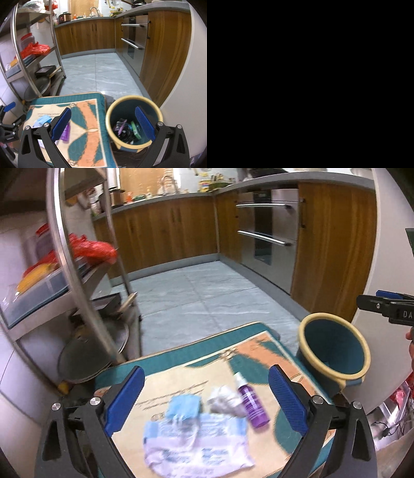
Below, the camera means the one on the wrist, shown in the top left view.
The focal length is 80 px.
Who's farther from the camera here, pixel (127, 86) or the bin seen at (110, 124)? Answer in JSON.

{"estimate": "pixel (127, 86)"}

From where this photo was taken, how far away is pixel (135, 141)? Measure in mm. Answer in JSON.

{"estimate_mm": 381}

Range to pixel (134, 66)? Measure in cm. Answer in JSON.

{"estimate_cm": 82.4}

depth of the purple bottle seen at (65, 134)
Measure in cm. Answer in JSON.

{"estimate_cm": 25.2}

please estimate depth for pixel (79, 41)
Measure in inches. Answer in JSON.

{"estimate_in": 54.5}

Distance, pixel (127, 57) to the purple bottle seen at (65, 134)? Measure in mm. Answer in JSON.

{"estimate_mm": 1059}

